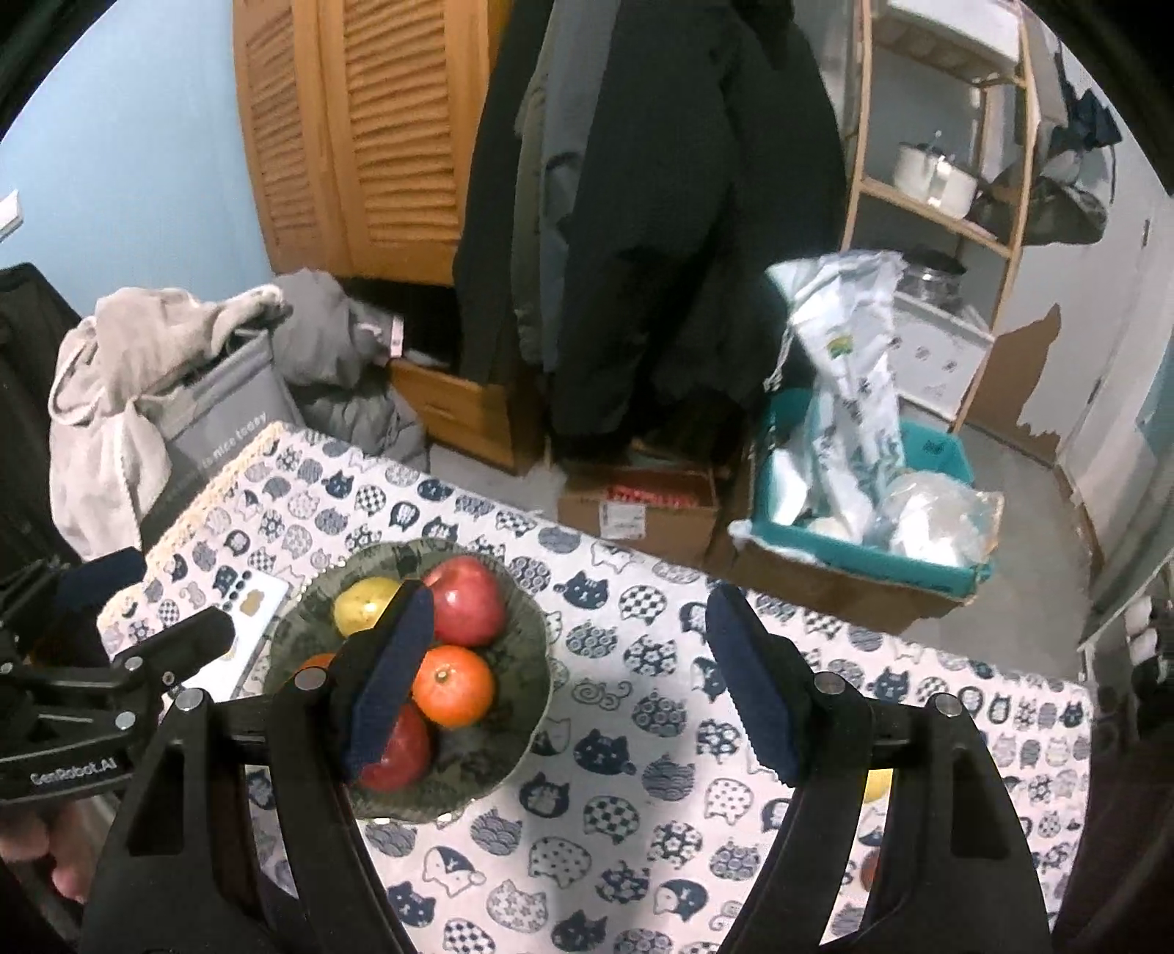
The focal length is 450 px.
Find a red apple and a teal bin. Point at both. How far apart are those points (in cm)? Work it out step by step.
Red apple: pixel (467, 600), depth ≈ 31.8 cm
Teal bin: pixel (866, 529), depth ≈ 47.8 cm
Offset across the image ≈ 45.0 cm
Depth offset = 47.8 - 31.8 = 16.0 cm
Straight-line distance = sqrt(offset across the image^2 + depth offset^2) = sqrt(45.0^2 + 16.0^2) = 47.8 cm
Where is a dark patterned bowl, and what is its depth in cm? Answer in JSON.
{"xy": [529, 661], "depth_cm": 35.1}
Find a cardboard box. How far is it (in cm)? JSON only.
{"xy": [639, 507], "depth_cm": 72.6}
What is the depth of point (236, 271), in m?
0.853
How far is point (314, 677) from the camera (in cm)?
7.1
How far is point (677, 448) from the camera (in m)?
0.877
